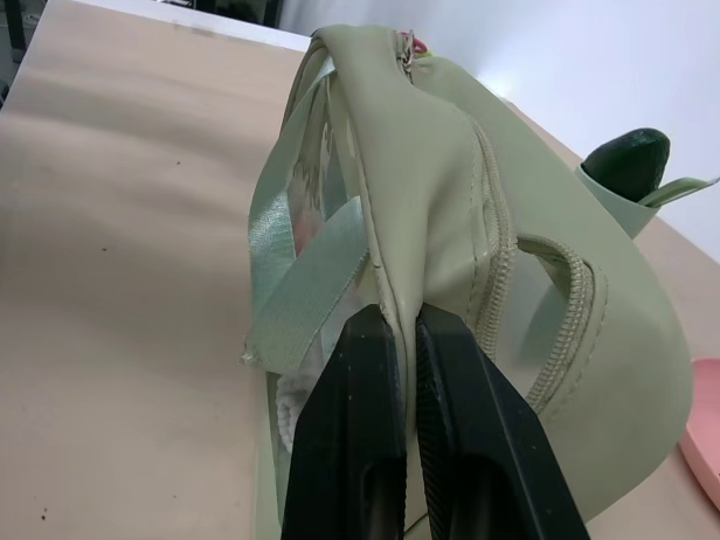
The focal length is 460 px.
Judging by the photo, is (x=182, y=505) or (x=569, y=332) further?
(x=182, y=505)

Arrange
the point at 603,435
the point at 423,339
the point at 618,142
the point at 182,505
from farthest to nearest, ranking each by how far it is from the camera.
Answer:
the point at 618,142 > the point at 182,505 > the point at 603,435 > the point at 423,339

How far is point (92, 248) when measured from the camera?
0.28 m

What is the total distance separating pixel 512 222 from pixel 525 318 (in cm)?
2.3

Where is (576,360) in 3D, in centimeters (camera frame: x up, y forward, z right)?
(-1.9, 9.8, 4.6)

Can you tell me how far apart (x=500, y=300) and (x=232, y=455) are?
6.00 inches

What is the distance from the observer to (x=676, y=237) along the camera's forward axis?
0.62 meters

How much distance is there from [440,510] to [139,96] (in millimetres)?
492

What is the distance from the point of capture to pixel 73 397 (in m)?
0.20

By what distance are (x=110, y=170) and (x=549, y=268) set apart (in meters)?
0.34

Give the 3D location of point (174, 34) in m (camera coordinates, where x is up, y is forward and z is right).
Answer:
(0.324, 0.627, -0.255)

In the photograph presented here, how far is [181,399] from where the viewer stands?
21.7 centimetres

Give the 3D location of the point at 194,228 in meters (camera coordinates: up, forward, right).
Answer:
(0.029, 0.319, -0.115)

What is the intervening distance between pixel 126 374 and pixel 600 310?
0.20 meters

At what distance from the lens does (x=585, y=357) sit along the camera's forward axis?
98 mm

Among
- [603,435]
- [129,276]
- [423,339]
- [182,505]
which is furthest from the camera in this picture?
[129,276]

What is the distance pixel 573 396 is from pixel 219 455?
0.519ft

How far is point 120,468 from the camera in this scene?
185 mm

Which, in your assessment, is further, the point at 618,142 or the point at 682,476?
the point at 618,142

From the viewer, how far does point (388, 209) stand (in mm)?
105

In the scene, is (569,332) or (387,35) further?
(387,35)

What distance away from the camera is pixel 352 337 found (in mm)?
78

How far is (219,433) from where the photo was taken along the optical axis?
0.21m
